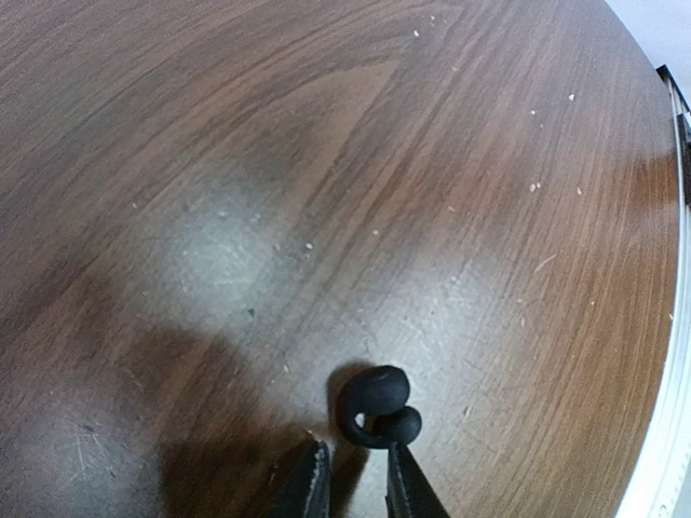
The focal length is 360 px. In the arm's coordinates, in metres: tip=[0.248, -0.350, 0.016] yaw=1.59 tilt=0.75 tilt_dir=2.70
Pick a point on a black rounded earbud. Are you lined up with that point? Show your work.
Black rounded earbud: at (378, 393)
Spot straight below the gripper: (348, 451)
Error right in the image ≈ 0.005 m
Error up in the image ≈ 0.019 m
Image right, in the arm's axes = (cos(yaw), sin(yaw)) = (cos(1.59), sin(1.59)) = (-0.019, 1.000)
Image up, in the arm's axes = (-sin(yaw), cos(yaw)) = (-1.000, -0.019)
Move = error right × image right + error up × image up = 0.005 × (-0.019, 1.000) + 0.019 × (-1.000, -0.019) = (-0.019, 0.005) m
Target = tip + move = (0.248, -0.350) + (-0.019, 0.005) = (0.229, -0.345) m
Length of the move = √((-0.019)² + 0.005²) = 0.01965 m
Lined up (within 0.02 m)? 0.01965 < 0.02, so yes
